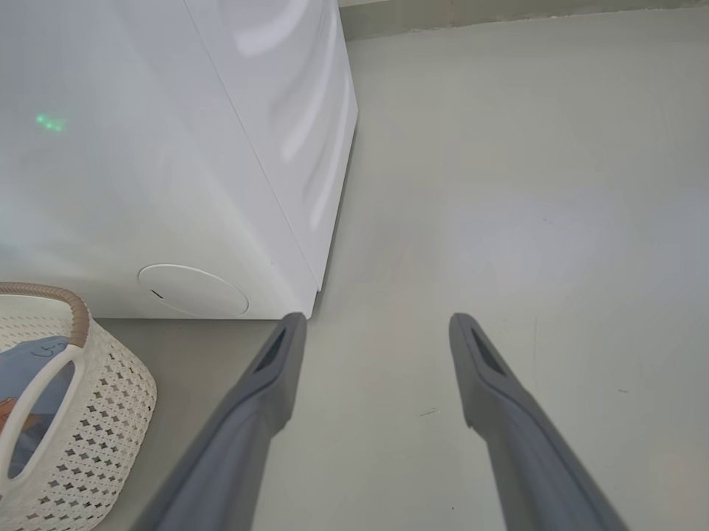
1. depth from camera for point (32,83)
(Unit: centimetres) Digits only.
19.0
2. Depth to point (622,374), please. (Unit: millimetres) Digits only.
320
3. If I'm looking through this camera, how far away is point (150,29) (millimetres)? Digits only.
174
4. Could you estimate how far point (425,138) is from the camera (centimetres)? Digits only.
58.8
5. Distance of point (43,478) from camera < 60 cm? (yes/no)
yes
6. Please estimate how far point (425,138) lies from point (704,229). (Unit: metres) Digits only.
0.381
